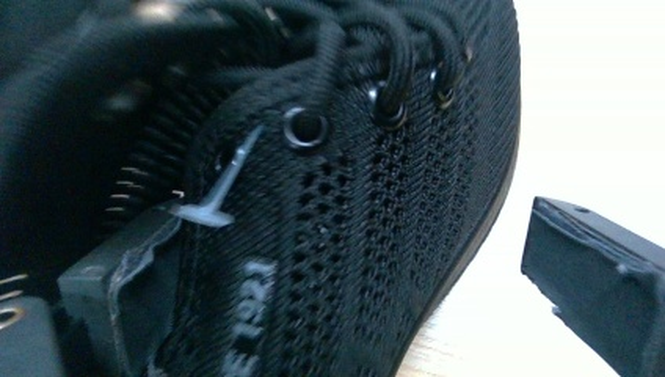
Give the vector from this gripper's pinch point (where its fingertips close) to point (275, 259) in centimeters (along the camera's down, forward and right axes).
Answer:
(1.0, -3.4, -2.2)

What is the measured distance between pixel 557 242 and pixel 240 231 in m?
0.072

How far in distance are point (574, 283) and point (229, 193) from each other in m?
0.078

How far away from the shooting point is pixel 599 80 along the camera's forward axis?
0.161 meters

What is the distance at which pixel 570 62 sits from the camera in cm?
16.9

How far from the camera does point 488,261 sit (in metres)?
0.135

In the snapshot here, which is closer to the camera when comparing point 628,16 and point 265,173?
point 265,173

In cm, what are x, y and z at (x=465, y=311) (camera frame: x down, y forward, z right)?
(4.7, 12.8, 5.0)

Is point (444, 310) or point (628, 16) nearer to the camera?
point (444, 310)

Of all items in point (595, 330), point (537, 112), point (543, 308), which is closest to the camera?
point (595, 330)

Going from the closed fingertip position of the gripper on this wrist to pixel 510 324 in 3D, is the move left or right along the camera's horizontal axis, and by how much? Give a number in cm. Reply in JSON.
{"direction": "right", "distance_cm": 5.6}

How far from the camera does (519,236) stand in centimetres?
13.6

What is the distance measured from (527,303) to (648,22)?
15.9 cm

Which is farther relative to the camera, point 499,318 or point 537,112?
point 537,112

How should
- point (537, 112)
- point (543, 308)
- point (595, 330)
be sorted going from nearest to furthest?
point (595, 330), point (543, 308), point (537, 112)

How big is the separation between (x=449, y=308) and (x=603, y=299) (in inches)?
2.68

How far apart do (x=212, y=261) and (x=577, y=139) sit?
0.160 m

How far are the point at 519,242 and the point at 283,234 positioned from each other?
0.104m

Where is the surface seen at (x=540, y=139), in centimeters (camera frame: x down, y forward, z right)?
(-2.2, 15.4, 9.4)

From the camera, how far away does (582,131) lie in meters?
0.152

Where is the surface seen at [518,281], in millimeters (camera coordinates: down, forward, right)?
(36, 129, 71)

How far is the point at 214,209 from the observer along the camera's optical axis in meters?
0.073

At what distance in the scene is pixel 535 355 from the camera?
11.8 cm

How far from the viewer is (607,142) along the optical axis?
147mm

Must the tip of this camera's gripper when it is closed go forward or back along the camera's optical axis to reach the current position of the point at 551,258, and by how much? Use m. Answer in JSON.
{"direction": "back", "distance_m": 0.033}

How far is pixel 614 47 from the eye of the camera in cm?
16.8

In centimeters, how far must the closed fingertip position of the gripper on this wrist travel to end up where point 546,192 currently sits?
8.7
